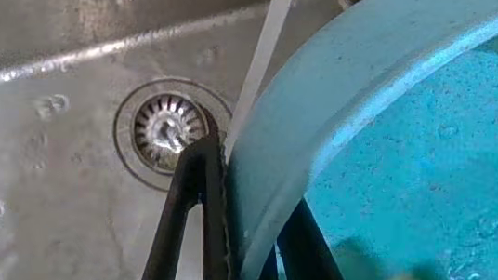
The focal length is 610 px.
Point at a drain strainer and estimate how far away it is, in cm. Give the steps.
Position in the image: (173, 112)
Endpoints: (125, 164), (202, 87)
Apparent span = √((202 − 125)² + (164 − 87)²) = 109 px
Real span ≈ 10.9 cm
Distance = focal length × real span ÷ apparent span = 610 × 10.9 ÷ 109 = 61.0 cm
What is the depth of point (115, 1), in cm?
52.6
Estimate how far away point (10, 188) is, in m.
0.533
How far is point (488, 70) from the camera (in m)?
0.143
